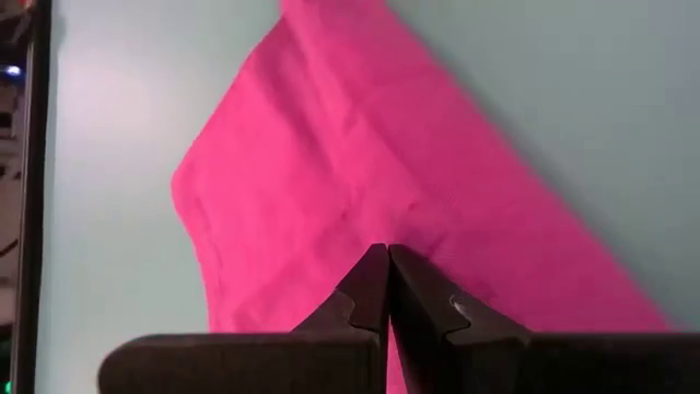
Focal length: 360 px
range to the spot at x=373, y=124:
5.2 in
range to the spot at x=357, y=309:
2.6 in
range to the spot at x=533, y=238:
4.3 in
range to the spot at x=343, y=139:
5.5 in
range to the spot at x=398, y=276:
3.4 in
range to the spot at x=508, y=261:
4.3 in
